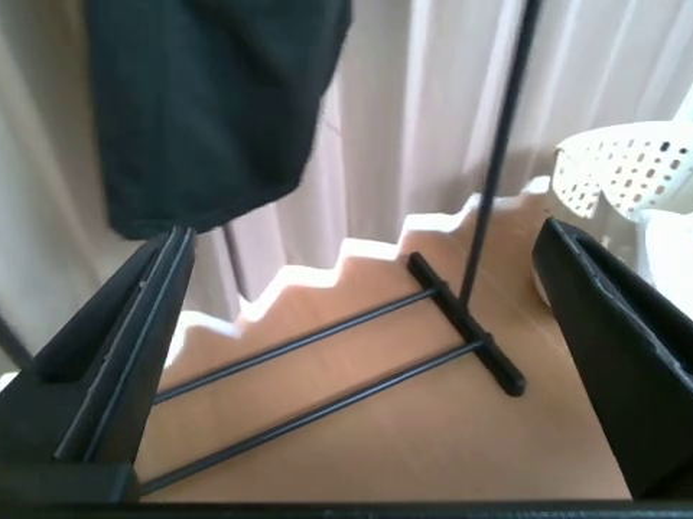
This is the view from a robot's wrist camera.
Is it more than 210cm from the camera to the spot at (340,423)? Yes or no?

no

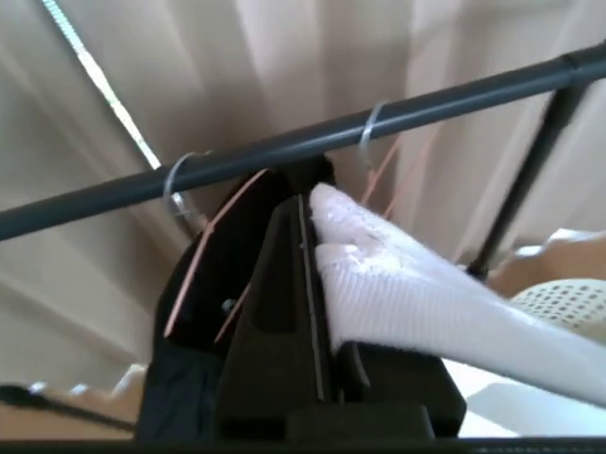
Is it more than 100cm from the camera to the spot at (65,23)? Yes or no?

no

